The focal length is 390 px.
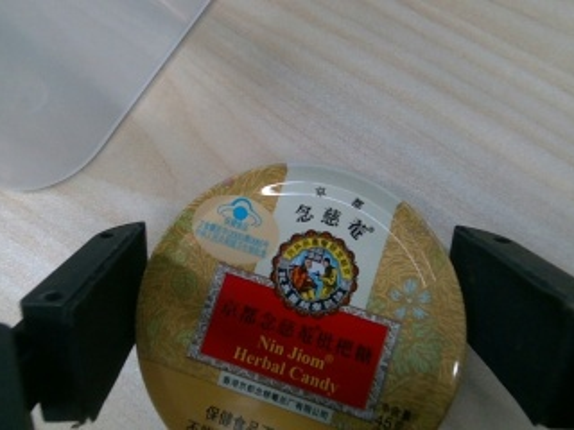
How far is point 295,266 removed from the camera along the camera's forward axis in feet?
0.276

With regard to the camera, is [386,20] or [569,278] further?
[386,20]

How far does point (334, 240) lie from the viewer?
3.34 inches

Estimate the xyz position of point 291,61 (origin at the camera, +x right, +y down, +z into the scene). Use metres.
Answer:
(0.001, -0.044, 0.113)

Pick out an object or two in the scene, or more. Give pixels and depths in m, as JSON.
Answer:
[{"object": "round candy tin", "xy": [300, 303], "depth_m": 0.083}]

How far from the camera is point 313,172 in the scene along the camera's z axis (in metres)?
0.086

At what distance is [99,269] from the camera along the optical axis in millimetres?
66

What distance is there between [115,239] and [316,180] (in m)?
0.044

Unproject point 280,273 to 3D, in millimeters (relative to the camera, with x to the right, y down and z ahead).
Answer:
(-1, 13, 84)

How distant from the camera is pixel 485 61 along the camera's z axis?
114mm

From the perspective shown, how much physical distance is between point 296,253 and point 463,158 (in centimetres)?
5.9

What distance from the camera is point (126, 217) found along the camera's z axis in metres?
0.108

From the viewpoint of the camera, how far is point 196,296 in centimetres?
8.3

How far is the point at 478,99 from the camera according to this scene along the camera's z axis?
0.113 metres

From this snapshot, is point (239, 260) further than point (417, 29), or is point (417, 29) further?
point (417, 29)

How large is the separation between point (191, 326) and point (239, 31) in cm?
8.4

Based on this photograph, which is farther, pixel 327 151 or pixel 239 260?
pixel 327 151

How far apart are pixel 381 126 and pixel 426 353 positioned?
0.200ft
